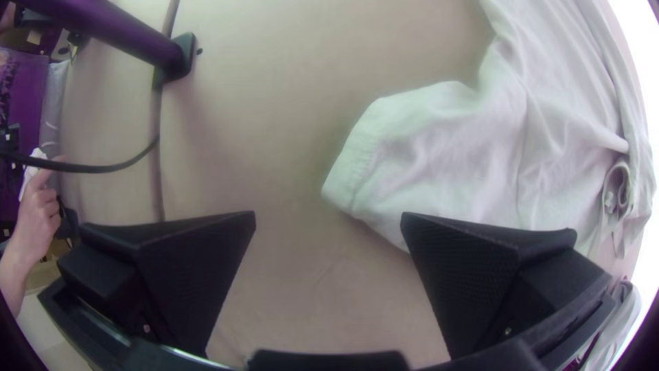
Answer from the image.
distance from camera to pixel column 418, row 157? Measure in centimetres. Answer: 11.7 centimeters
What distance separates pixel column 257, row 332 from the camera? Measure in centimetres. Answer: 15.6 centimeters
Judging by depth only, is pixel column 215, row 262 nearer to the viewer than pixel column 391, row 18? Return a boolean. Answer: true
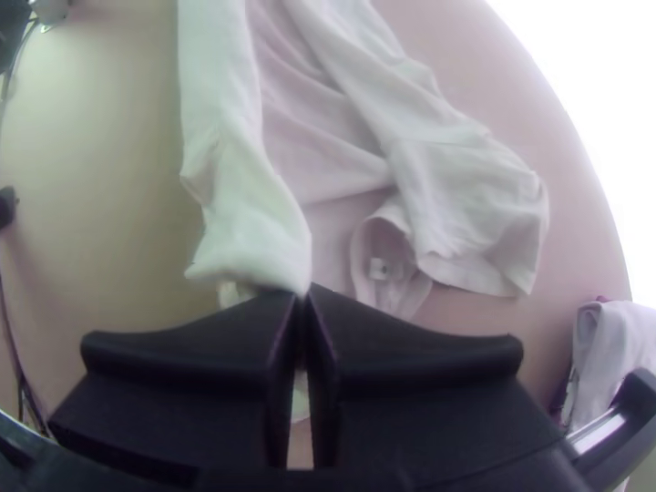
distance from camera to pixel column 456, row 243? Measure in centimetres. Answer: 23.7 centimeters
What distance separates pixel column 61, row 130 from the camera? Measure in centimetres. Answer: 22.6 centimeters
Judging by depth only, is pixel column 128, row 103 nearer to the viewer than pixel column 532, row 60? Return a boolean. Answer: true
